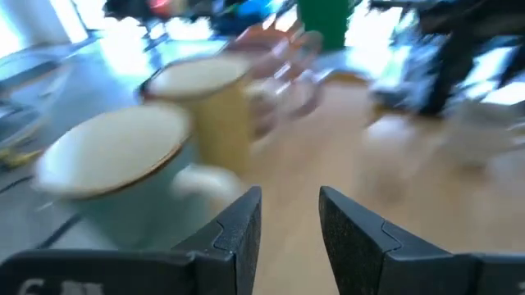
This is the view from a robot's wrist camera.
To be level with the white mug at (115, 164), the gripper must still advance 58 mm.
